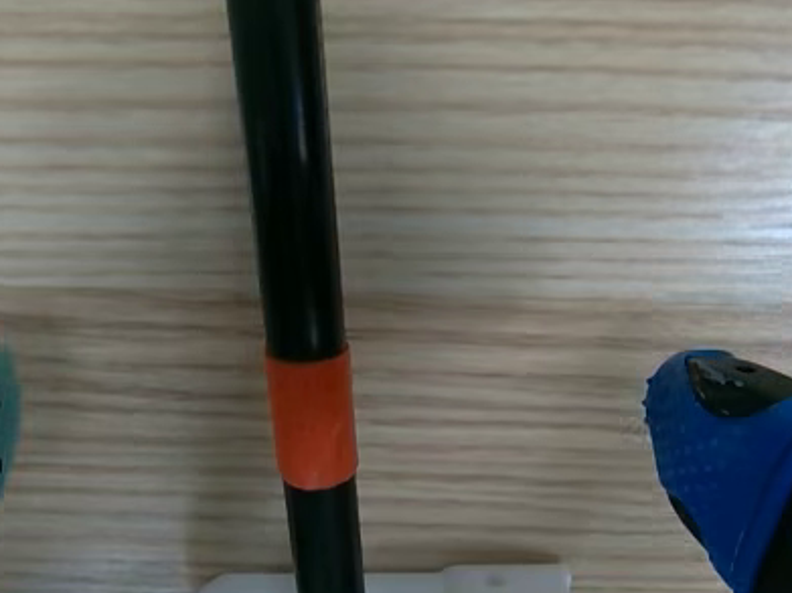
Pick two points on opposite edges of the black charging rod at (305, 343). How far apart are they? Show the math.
True size ≈ 1.2 cm
Edge pixels: (265, 348), (346, 340)
Size in pixels = √((346 - 265)² + (348 - 340)²) = 81 px
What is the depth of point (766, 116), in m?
0.130
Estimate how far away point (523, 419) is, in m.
0.158
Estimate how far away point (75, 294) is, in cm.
14.0
